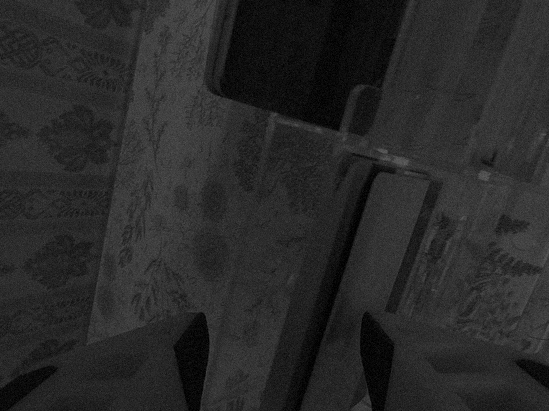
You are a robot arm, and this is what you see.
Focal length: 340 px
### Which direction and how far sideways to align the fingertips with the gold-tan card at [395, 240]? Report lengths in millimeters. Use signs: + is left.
-31

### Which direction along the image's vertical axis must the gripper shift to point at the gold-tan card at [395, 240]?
up

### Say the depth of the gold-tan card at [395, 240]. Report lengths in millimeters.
92

